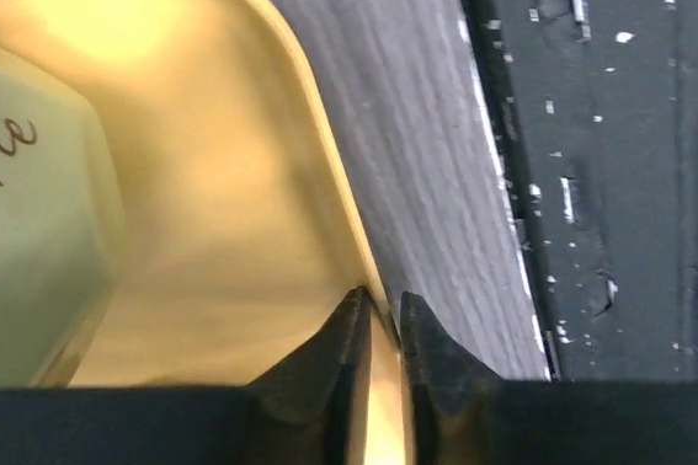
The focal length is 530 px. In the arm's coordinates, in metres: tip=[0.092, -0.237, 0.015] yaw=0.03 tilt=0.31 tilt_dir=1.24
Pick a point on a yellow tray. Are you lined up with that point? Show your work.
Yellow tray: pixel (126, 12)
Where the gripper would land: (382, 294)
Error right in the picture ~ -0.052 m
Error up in the picture ~ 0.077 m
Picture right, in the arm's axes = (cos(yaw), sin(yaw)) = (cos(0.03), sin(0.03)) = (1.000, 0.030)
Picture up, in the arm's axes = (-sin(yaw), cos(yaw)) = (-0.030, 1.000)
Move = error right * picture right + error up * picture up = -0.052 * (1.000, 0.030) + 0.077 * (-0.030, 1.000) = (-0.054, 0.075) m
Goal = tip + move = (0.092, -0.237) + (-0.054, 0.075) = (0.038, -0.162) m
Distance to move = sqrt((-0.054)**2 + 0.075**2) = 0.092 m
Lined up (within 0.02 m)? 0.092 >= 0.02, so no
